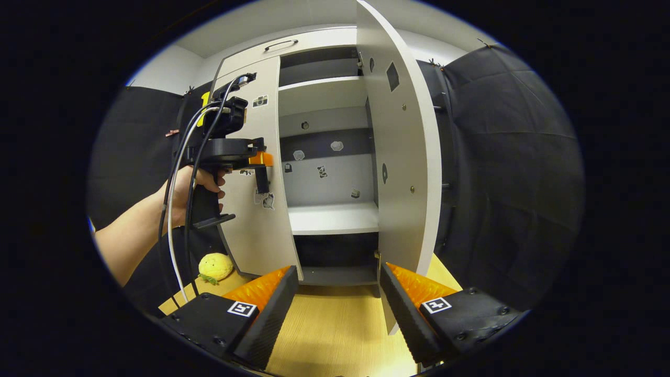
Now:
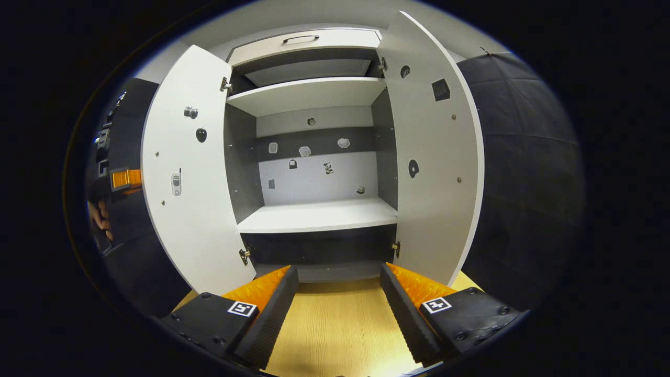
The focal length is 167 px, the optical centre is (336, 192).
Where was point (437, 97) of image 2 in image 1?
[392, 87]
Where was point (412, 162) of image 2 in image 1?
[384, 166]
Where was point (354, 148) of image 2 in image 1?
[348, 151]
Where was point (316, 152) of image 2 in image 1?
[310, 156]
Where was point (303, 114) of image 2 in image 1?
[297, 118]
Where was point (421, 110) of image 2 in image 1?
[384, 104]
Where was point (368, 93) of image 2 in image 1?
[356, 93]
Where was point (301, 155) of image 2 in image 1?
[295, 159]
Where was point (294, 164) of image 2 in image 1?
[289, 168]
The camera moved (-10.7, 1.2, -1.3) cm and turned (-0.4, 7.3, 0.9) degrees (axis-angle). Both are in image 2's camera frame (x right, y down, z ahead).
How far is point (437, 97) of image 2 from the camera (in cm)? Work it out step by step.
Match in image 1: (392, 87)
Lens distortion: too large to triangulate
Estimated depth ~ 17.9 cm
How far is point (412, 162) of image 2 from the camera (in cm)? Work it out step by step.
Match in image 1: (384, 166)
Lens distortion: too large to triangulate
Estimated depth ~ 31.4 cm
